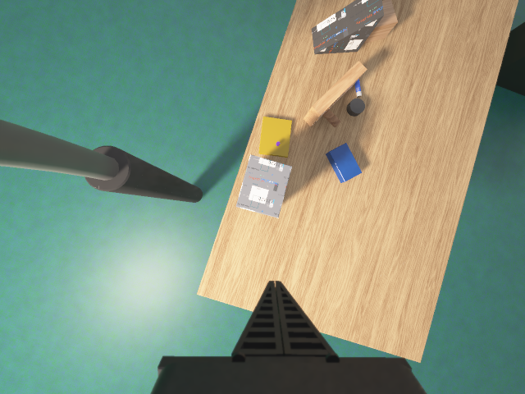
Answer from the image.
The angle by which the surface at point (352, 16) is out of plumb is 43°.
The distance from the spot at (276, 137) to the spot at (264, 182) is 19 centimetres.
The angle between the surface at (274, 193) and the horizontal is 0°.
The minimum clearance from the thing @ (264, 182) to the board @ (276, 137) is 4 centimetres.
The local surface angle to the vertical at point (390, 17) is 90°.
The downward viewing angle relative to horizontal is 85°.
